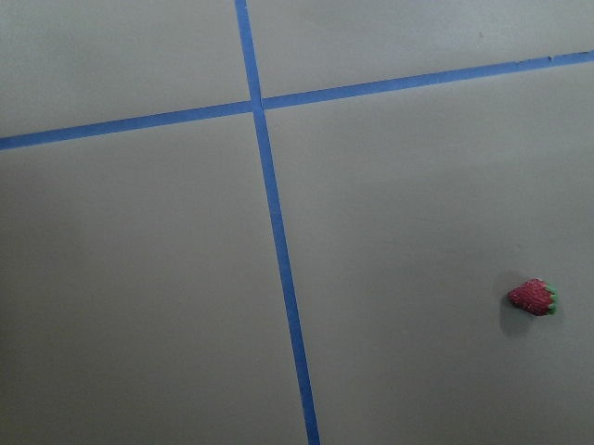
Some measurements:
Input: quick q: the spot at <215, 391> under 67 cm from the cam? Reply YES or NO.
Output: YES
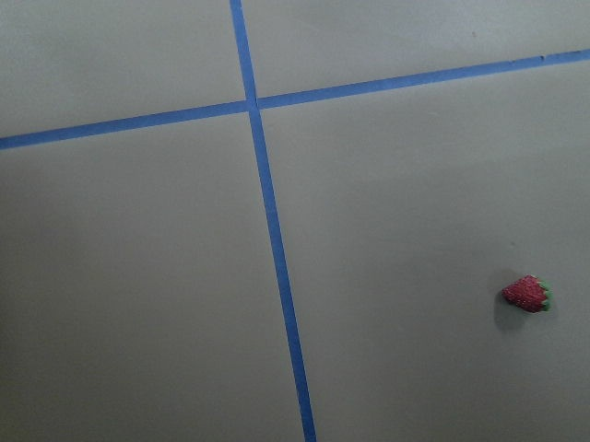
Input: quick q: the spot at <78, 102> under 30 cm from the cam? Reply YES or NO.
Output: NO
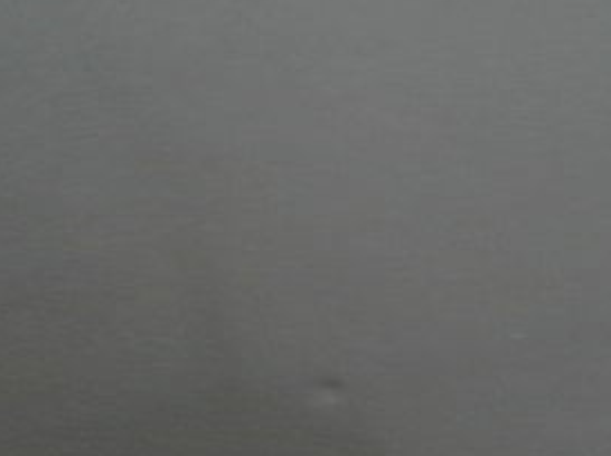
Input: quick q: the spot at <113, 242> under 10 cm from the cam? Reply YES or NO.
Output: NO
